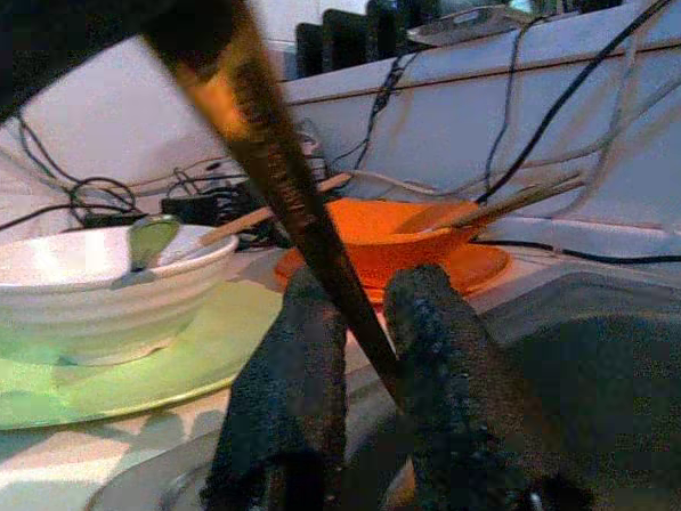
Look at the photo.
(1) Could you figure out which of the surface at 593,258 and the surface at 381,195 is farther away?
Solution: The surface at 381,195.
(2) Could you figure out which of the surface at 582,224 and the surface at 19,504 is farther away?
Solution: The surface at 582,224.
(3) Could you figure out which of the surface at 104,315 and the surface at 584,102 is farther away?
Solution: The surface at 584,102.
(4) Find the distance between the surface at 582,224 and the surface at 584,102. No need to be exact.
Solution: About 117 mm.
